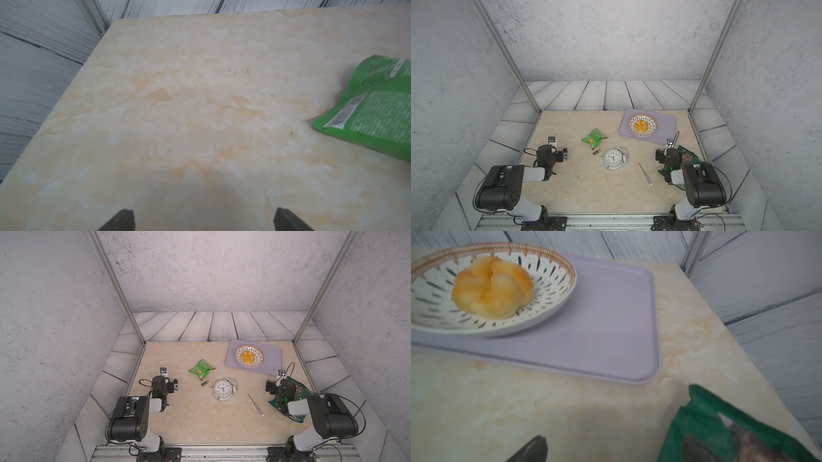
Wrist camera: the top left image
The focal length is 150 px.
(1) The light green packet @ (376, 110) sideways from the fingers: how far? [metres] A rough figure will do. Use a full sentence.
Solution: The left/right gap between the gripper fingers and the light green packet @ (376, 110) measures 0.16 m to the right.
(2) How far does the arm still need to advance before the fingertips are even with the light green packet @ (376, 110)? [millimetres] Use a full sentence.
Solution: Along the tool axis, the light green packet @ (376, 110) sits beyond the tool tip by 66 mm.
